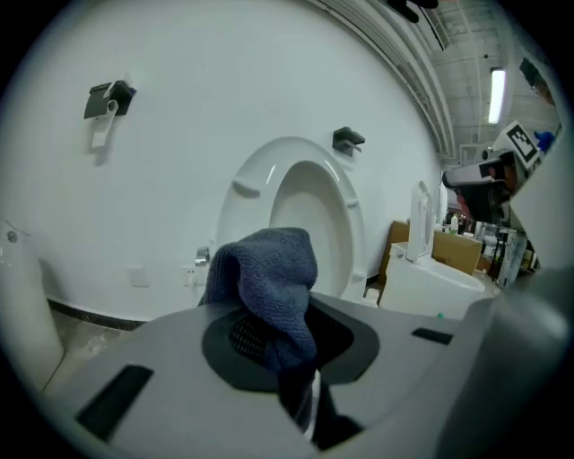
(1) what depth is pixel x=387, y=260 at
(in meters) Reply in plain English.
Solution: The depth of pixel x=387, y=260 is 1.10 m.
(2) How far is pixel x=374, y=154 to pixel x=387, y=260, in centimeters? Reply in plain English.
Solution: The distance from pixel x=374, y=154 to pixel x=387, y=260 is 96 cm.
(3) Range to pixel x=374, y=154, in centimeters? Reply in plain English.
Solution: From the viewpoint of this photo, pixel x=374, y=154 is 82 cm away.
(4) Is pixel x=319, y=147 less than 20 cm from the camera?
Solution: No.
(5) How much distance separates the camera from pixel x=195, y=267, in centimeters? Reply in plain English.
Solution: The depth of pixel x=195, y=267 is 46 cm.
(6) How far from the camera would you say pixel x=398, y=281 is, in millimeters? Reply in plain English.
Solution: Measured from the camera, pixel x=398, y=281 is 712 mm away.
